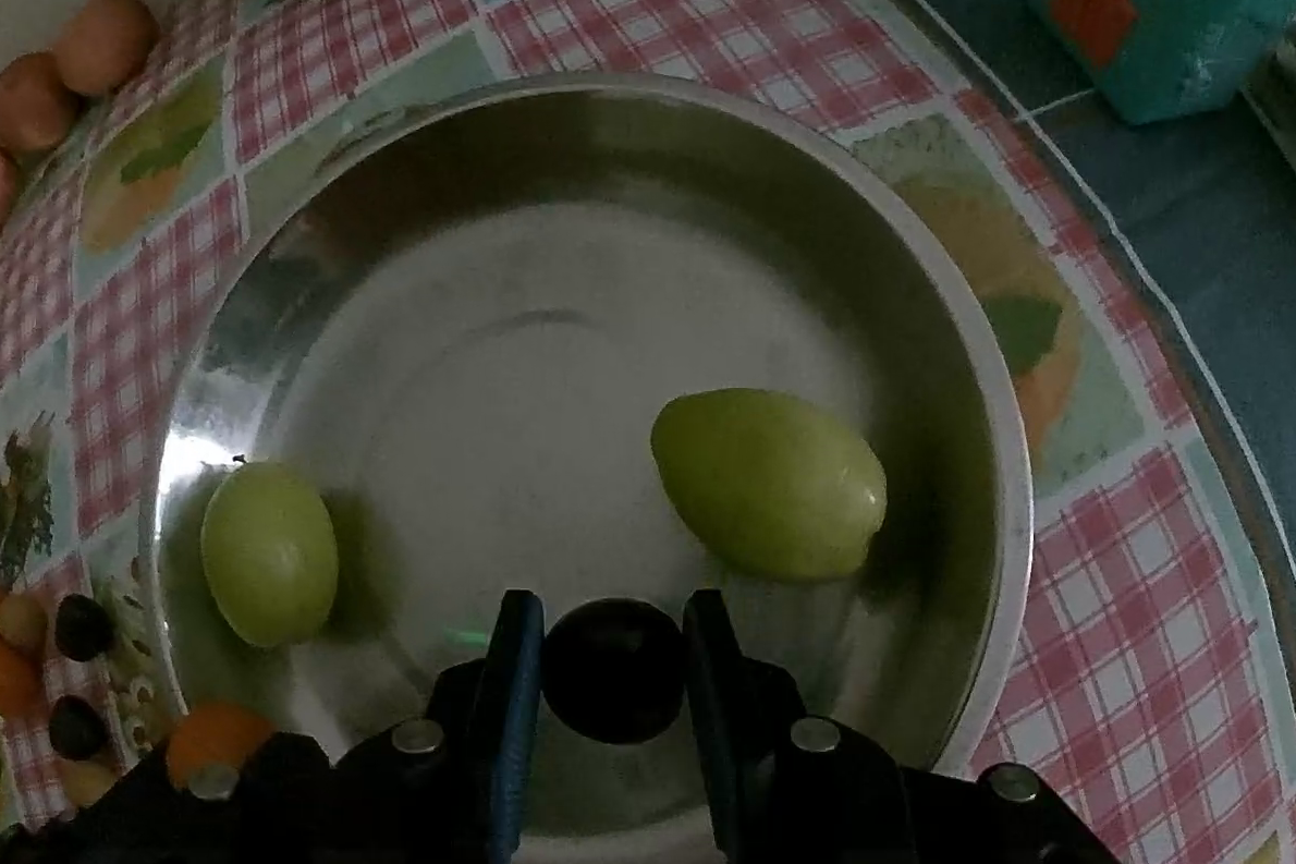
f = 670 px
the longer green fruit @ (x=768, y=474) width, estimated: 3.7 cm
